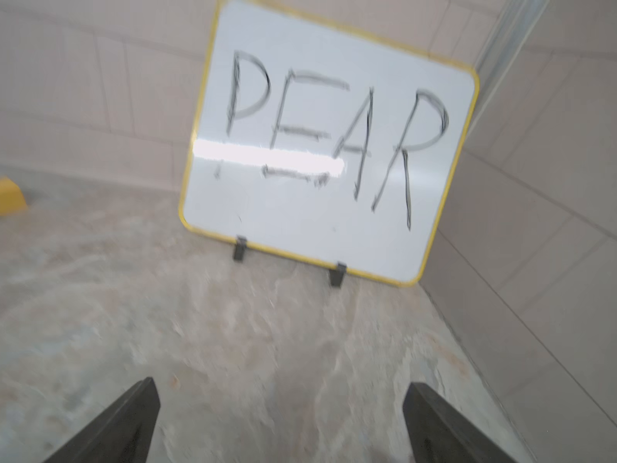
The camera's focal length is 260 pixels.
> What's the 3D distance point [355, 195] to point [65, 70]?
17.8 in
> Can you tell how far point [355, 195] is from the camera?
14.6 in
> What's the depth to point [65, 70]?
13.8 in
